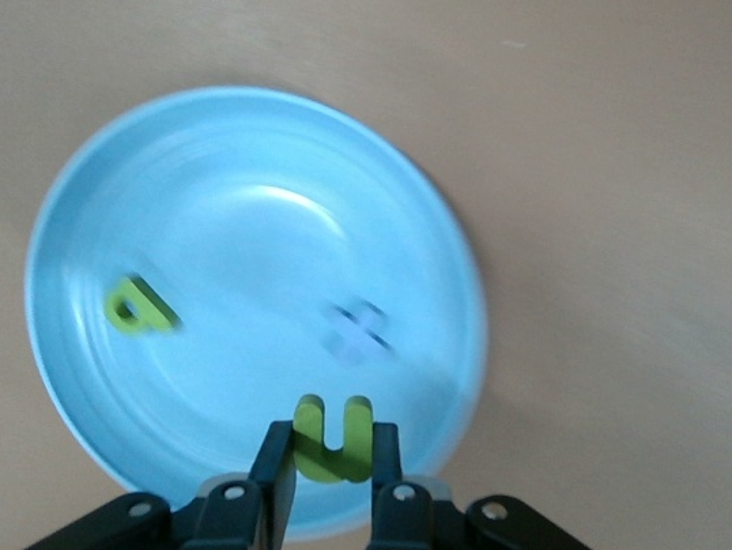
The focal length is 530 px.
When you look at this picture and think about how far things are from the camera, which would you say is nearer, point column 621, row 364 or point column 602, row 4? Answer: Should be point column 602, row 4.
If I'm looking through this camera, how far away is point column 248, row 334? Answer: 247 mm or so.
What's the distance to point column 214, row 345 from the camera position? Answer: Close to 250 mm.
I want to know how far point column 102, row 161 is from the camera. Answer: Around 221 mm.
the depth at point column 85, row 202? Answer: Roughly 229 mm from the viewpoint.
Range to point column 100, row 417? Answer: I'd estimate 251 mm.
